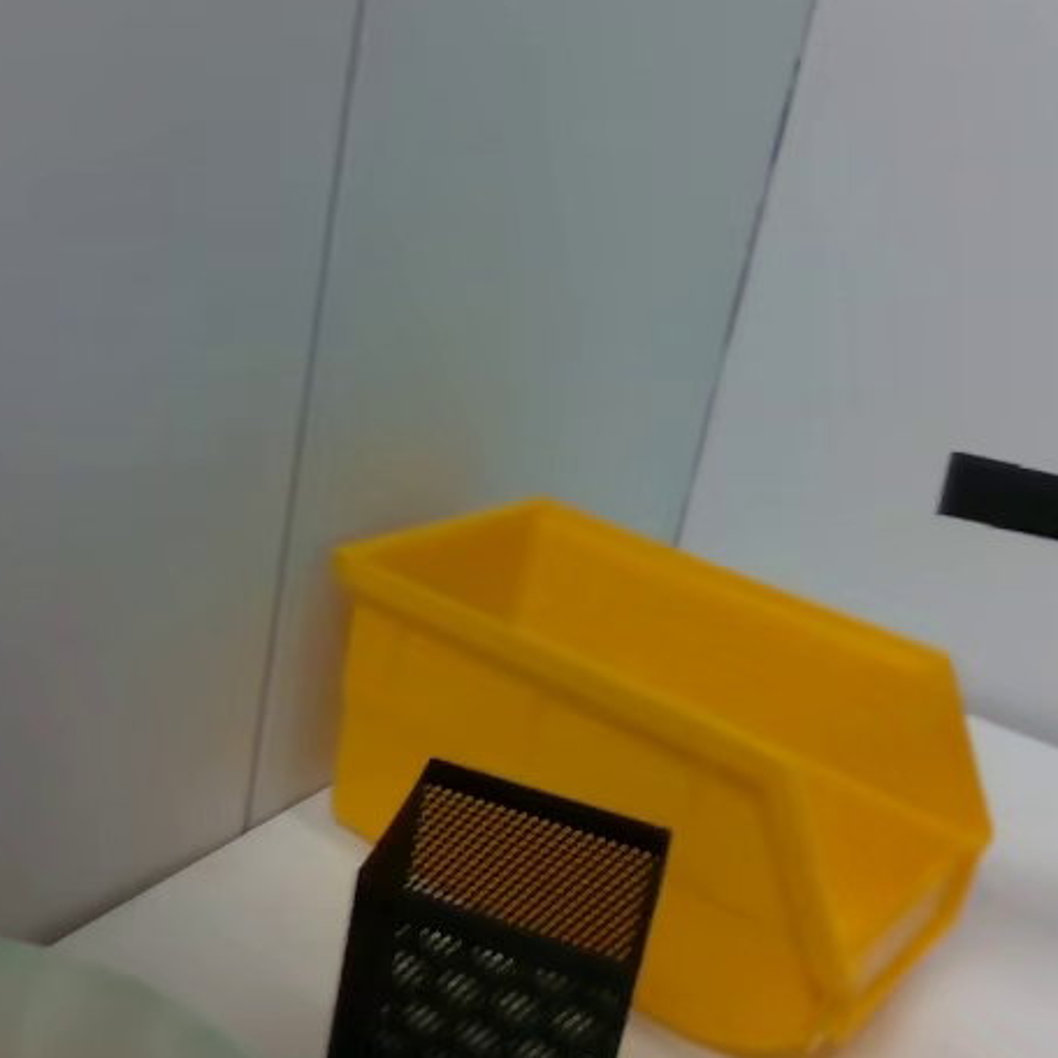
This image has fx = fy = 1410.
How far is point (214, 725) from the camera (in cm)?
51.3
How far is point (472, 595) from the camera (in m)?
0.592
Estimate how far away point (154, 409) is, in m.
0.430
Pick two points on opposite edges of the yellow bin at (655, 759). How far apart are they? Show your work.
True size ≈ 24.1 cm
Edge pixels: (341, 662), (962, 902)
Size in the image = √((962 - 341)² + (902 - 662)²) = 666 px
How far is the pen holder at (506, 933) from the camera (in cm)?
33.5
